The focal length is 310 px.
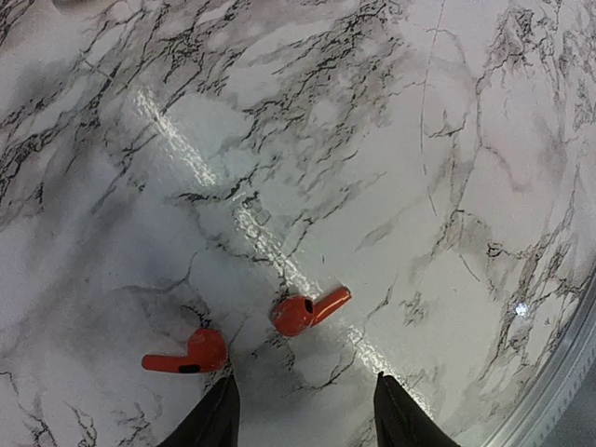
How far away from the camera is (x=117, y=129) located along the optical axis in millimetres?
99

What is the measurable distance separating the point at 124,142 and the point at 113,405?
0.352ft

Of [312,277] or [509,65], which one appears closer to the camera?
[312,277]

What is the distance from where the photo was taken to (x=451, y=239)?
0.142m

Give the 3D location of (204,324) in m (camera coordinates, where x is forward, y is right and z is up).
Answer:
(0.112, -0.038, -0.036)

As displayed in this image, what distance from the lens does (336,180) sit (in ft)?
0.406

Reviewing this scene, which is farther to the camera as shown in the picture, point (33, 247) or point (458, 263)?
point (458, 263)

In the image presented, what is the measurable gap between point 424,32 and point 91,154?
164 millimetres

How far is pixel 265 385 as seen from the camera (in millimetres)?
120

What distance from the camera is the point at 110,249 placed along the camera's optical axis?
0.101 meters

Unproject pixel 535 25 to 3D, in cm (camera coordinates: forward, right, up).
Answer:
(16.5, 18.4, 16.2)

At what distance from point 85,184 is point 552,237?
0.264m

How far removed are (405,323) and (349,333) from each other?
0.029 meters

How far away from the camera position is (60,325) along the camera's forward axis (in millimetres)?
95

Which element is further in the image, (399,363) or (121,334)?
(399,363)

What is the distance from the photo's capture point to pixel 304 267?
12.2 centimetres

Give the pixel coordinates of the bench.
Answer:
(391, 140)

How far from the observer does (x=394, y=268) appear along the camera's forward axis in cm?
13.3
